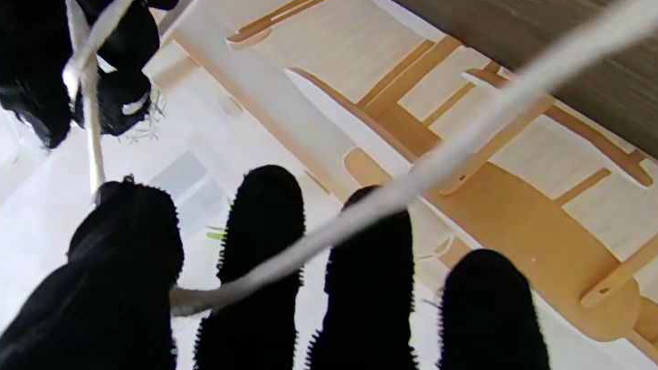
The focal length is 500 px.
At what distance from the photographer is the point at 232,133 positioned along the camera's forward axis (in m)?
0.432

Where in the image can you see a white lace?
(525,83)

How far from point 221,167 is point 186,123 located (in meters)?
0.064

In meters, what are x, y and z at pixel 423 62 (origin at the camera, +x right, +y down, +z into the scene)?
(0.072, -0.098, 0.433)

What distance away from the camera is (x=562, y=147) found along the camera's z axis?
1.238 ft

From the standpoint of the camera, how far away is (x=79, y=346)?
0.060 metres

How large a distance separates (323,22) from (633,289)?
0.314 meters

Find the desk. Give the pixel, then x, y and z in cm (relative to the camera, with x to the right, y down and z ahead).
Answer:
[651,37], at (16.0, -7.4, 29.7)

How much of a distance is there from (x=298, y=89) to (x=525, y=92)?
172mm

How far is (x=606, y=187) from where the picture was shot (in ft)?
1.173

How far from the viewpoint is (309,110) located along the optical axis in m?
0.427

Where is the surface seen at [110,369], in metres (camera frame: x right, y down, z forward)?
(-0.029, 0.025, 0.060)

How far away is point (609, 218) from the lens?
0.349m

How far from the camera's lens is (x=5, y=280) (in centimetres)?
43.8

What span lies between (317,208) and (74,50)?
9.83 inches

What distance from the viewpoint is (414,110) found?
41.3 centimetres
